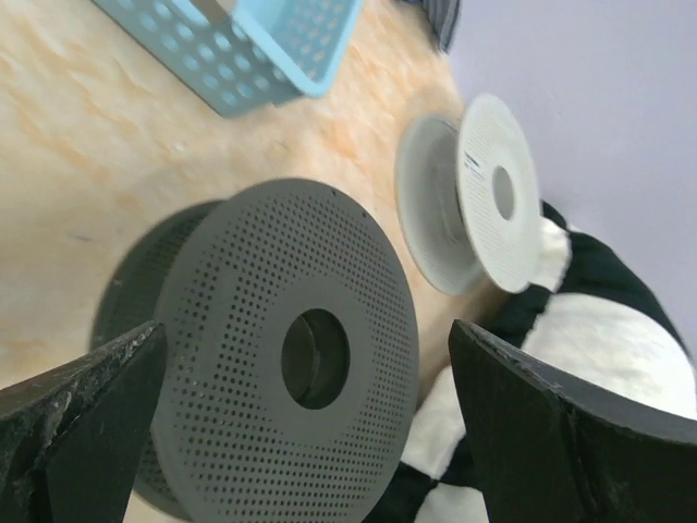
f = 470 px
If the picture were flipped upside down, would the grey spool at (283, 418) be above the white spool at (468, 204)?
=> yes
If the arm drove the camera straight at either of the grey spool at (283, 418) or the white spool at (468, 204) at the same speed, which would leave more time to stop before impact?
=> the white spool
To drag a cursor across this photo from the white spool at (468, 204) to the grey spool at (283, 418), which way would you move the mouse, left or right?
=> left
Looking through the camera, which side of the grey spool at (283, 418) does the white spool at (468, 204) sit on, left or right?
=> right
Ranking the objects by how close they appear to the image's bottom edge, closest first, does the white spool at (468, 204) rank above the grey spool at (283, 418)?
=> no
